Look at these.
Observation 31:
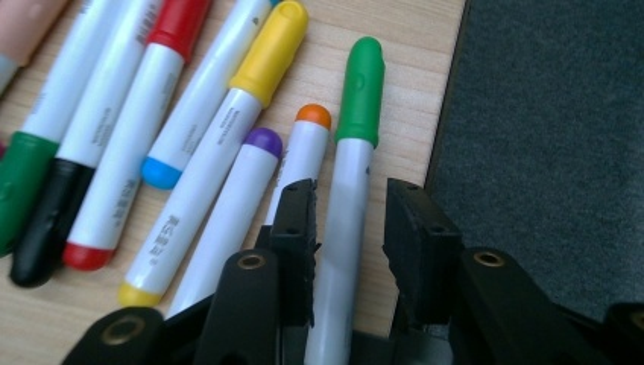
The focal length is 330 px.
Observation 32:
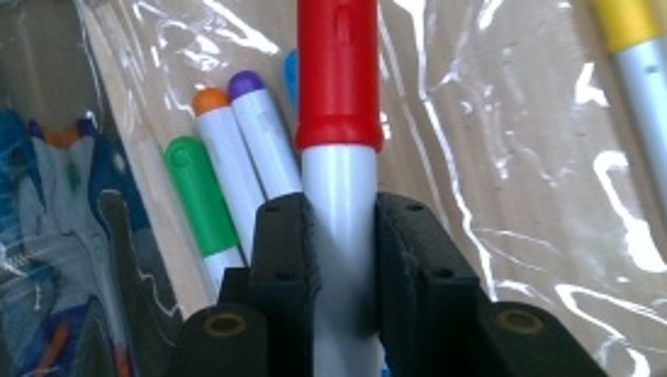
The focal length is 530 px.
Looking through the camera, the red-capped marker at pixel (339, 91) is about 11 cm away.
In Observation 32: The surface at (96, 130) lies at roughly 21 cm from the camera.
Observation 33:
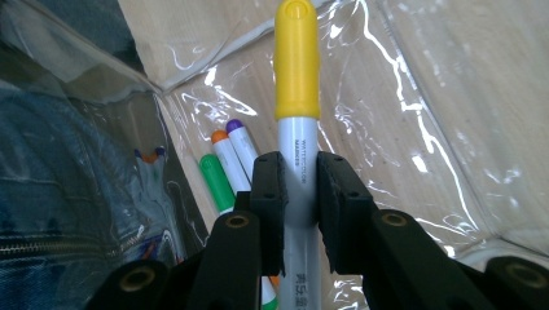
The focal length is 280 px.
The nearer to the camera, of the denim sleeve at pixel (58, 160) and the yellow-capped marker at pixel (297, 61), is the yellow-capped marker.
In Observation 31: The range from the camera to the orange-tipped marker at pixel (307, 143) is 13 cm.
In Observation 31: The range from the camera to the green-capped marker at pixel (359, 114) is 13 cm.
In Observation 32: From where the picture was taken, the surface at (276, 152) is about 20 cm away.
